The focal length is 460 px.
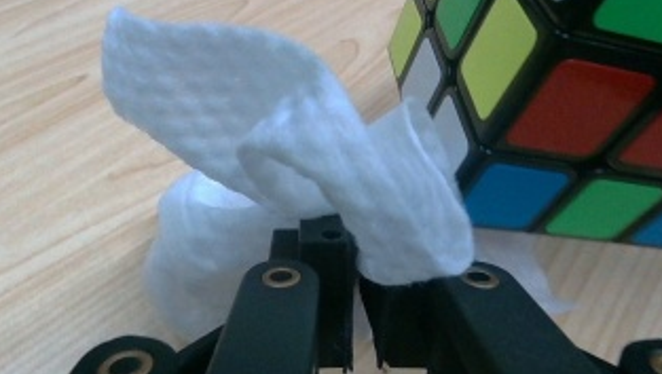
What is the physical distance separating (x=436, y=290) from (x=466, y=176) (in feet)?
0.112

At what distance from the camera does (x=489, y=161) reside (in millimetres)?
108

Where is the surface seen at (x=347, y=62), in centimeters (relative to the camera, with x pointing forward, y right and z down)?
(22.9, 0.8, -6.2)

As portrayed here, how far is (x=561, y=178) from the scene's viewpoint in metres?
0.113

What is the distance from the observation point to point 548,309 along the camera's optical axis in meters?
0.158

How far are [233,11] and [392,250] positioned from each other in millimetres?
206

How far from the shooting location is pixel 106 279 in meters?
0.143

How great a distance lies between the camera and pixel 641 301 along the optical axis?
0.165 metres

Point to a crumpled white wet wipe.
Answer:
(286, 136)

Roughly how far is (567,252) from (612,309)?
0.078 feet

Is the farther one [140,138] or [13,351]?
[140,138]

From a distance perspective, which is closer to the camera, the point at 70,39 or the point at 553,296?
the point at 553,296

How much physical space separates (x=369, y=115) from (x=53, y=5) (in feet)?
0.566

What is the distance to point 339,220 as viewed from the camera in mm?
87

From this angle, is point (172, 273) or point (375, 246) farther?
point (172, 273)

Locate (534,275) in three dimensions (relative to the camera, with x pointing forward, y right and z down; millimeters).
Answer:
(165, 72, 31)

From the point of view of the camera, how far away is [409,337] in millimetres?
81

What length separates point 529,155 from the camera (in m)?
0.107
